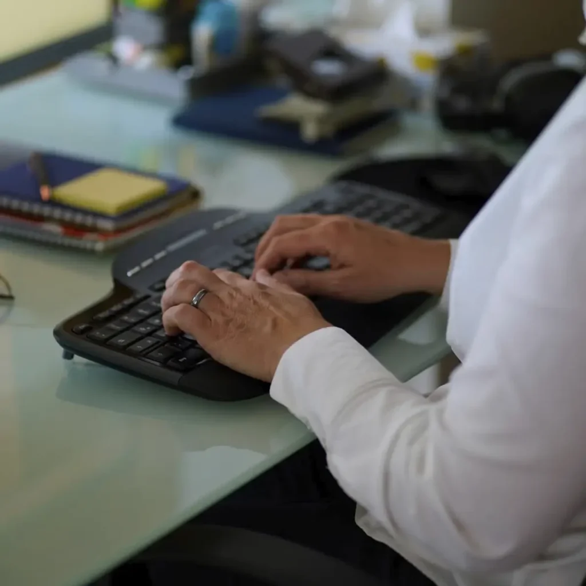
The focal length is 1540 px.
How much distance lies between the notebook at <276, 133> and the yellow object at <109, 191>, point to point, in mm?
About 316 millimetres.
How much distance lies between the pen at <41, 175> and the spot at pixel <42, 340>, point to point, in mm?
About 258 millimetres.
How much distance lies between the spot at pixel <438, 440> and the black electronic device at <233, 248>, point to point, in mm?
About 364 millimetres.
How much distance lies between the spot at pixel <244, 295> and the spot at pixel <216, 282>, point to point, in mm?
About 29 millimetres.
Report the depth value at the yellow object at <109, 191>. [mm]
About 1433 millimetres.
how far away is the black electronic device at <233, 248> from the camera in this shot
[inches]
About 53.7 inches.
